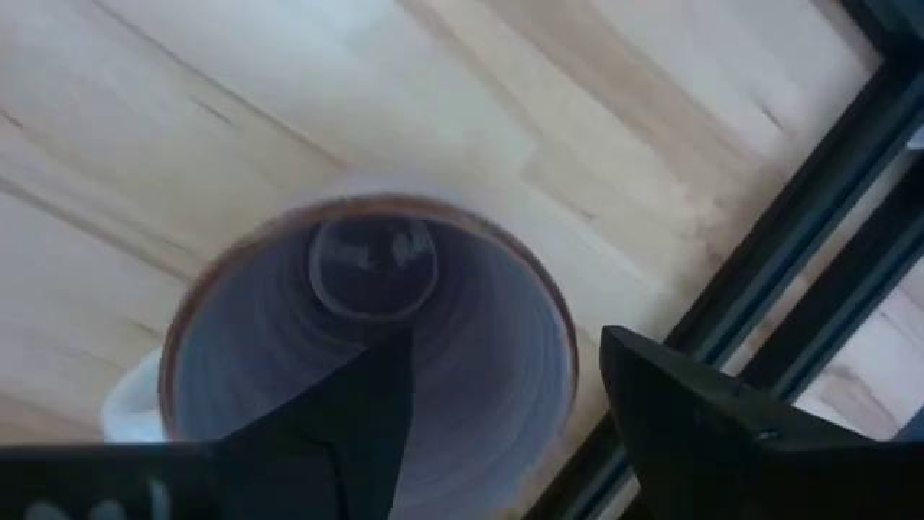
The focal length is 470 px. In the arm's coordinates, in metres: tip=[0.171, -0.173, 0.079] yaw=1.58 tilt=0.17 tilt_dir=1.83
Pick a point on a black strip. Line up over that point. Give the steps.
Black strip: at (881, 120)
Spot straight below the gripper: (451, 237)
Offset right in the image ≈ 0.191 m
Offset up in the image ≈ 0.048 m
Image right, in the arm's axes = (cos(yaw), sin(yaw)) = (cos(1.58), sin(1.58)) = (-0.009, 1.000)
Image up, in the arm's axes = (-sin(yaw), cos(yaw)) = (-1.000, -0.009)
Move = offset right × image right + offset up × image up = 0.191 × (-0.009, 1.000) + 0.048 × (-1.000, -0.009) = (-0.050, 0.191) m
New position = tip + move = (0.171, -0.173) + (-0.050, 0.191) = (0.121, 0.018) m
Distance to move = √((-0.050)² + 0.191²) = 0.197 m
Lined up before the move (within 0.02 m)? 0.197 ≥ 0.02, so no
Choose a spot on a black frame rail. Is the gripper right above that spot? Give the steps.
Black frame rail: at (864, 142)
Spot straight below the gripper: (451, 237)
Offset right in the image ≈ 0.183 m
Offset up in the image ≈ 0.038 m
Image right, in the arm's axes = (cos(yaw), sin(yaw)) = (cos(1.58), sin(1.58)) = (-0.009, 1.000)
Image up, in the arm's axes = (-sin(yaw), cos(yaw)) = (-1.000, -0.009)
Move = offset right × image right + offset up × image up = 0.183 × (-0.009, 1.000) + 0.038 × (-1.000, -0.009) = (-0.040, 0.183) m
New position = tip + move = (0.171, -0.173) + (-0.040, 0.183) = (0.131, 0.010) m
Distance to move = √((-0.040)² + 0.183²) = 0.187 m
Lined up (within 0.02 m)? 0.187 ≥ 0.02, so no
